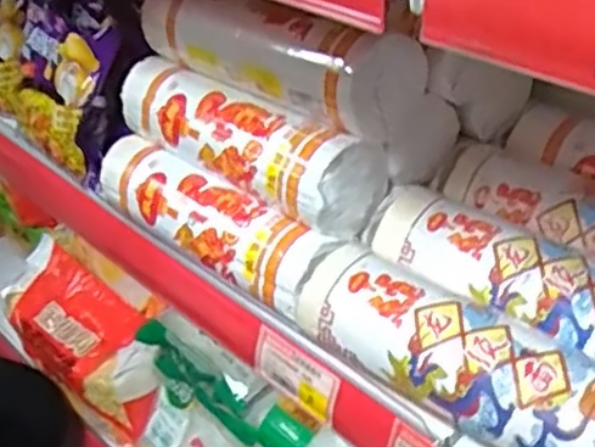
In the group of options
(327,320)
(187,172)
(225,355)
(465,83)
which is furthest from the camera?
(225,355)

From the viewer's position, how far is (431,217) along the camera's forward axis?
1.639 feet

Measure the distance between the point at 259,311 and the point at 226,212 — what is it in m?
0.071

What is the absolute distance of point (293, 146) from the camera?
0.491 meters

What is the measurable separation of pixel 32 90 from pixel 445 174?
1.257 feet

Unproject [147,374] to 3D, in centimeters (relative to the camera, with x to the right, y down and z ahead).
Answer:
(-16.1, 16.2, 83.4)

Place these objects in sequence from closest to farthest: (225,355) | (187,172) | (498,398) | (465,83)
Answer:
(498,398) < (465,83) < (187,172) < (225,355)

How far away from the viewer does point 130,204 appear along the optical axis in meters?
0.593

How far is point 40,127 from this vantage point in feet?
2.296

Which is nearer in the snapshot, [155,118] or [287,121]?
[287,121]

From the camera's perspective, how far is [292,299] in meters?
0.489

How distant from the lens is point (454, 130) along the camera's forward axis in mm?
549

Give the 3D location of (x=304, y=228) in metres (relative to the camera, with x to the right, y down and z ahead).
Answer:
(0.005, 0.003, 0.498)

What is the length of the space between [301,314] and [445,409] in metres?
0.112

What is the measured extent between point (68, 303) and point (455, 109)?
58.8 centimetres

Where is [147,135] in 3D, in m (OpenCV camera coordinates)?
(-0.116, -0.068, 0.606)

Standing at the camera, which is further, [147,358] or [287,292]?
[147,358]

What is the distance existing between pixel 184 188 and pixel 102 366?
36.3 centimetres

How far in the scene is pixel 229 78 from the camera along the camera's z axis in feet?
1.813

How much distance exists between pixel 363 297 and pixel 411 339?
4.1cm

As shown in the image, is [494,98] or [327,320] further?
[494,98]

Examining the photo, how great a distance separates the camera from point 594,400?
1.223ft

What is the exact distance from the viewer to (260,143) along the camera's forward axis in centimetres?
50.8
